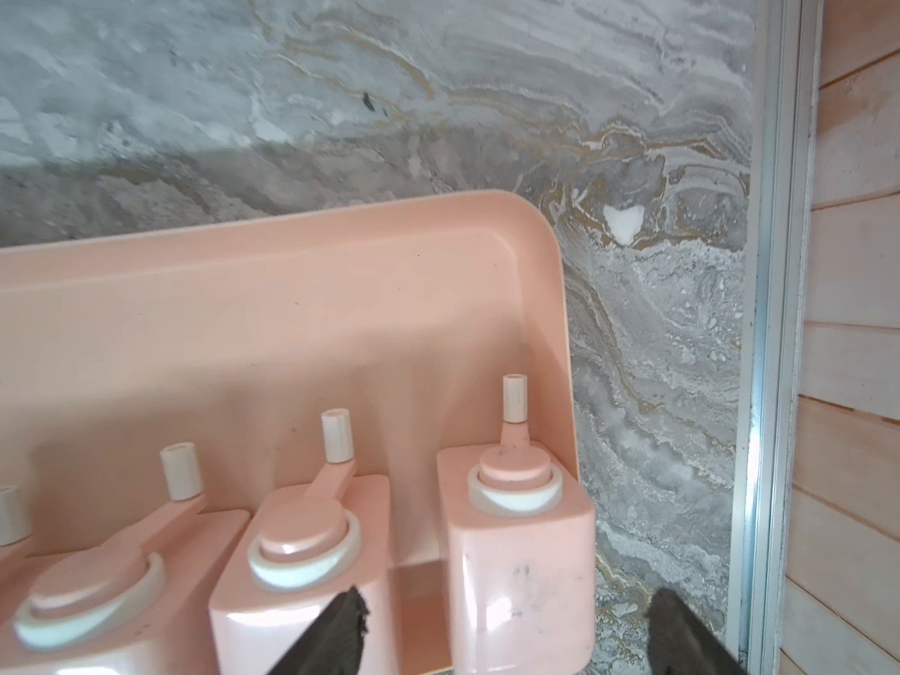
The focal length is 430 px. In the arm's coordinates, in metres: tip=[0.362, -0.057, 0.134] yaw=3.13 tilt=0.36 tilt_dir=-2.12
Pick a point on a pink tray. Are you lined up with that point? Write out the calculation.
Pink tray: at (104, 349)
Spot straight below the gripper: (479, 495)
Offset right in the image ≈ -0.151 m
Offset up in the image ≈ 0.044 m
Image right, in the arm's axes = (cos(yaw), sin(yaw)) = (cos(3.13), sin(3.13)) = (-1.000, 0.012)
Image up, in the arm's axes = (-sin(yaw), cos(yaw)) = (-0.012, -1.000)
Move = offset right × image right + offset up × image up = -0.151 × (-1.000, 0.012) + 0.044 × (-0.012, -1.000) = (0.150, -0.046) m
Goal = tip + move = (0.362, -0.057) + (0.150, -0.046) = (0.512, -0.103) m
Distance to move = √(0.150² + (-0.046)²) = 0.157 m
Lined up (within 0.02 m)? 0.157 ≥ 0.02, so no
